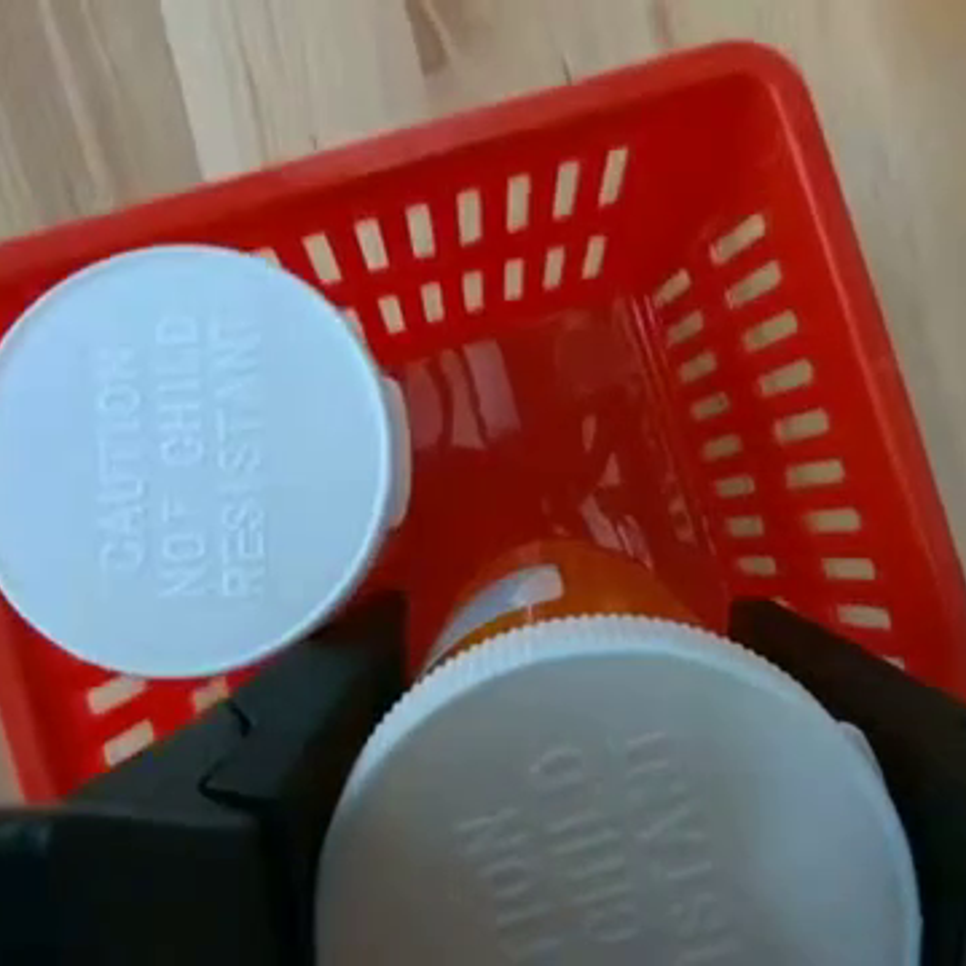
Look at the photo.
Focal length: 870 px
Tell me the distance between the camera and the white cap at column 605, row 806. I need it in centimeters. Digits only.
6.3
